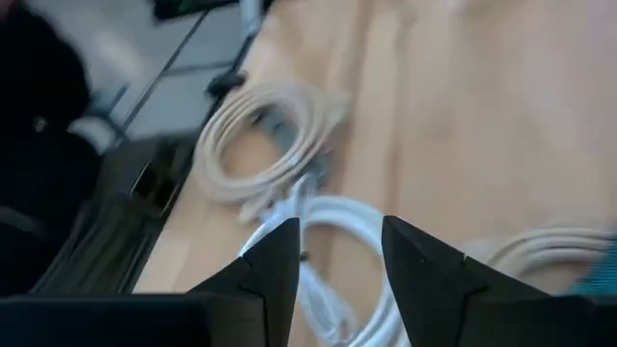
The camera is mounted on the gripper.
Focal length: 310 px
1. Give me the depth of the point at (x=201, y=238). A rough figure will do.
Approx. 29 centimeters
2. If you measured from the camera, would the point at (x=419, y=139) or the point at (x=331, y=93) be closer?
The point at (x=419, y=139)
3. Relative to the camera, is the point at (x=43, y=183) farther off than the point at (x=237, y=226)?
Yes
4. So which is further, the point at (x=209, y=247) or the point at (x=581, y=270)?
The point at (x=209, y=247)
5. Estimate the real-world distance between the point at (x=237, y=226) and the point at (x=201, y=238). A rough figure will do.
Approx. 4 centimeters
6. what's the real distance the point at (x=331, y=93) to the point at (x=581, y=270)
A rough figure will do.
Approx. 27 centimeters
